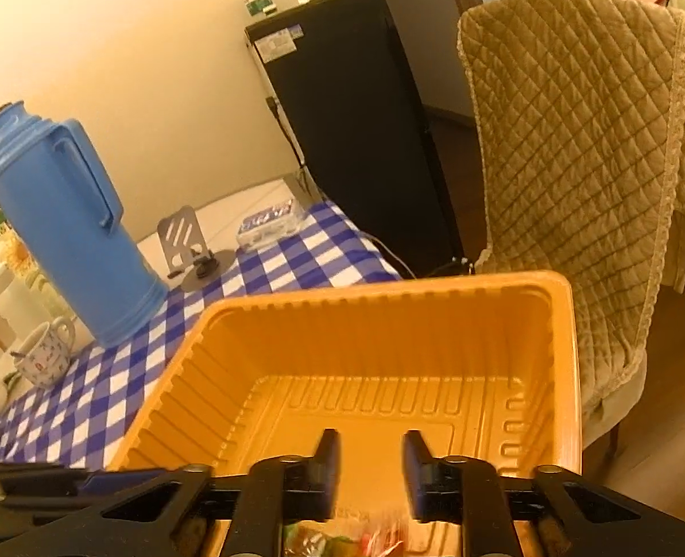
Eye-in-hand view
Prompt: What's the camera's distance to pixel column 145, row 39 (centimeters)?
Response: 93

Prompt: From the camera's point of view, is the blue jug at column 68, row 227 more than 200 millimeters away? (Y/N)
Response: Y

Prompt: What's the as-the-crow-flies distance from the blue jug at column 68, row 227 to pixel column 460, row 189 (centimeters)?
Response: 196

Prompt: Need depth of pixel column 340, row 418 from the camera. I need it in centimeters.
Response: 29

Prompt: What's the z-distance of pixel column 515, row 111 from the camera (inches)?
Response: 25

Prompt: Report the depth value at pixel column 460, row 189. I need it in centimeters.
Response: 213

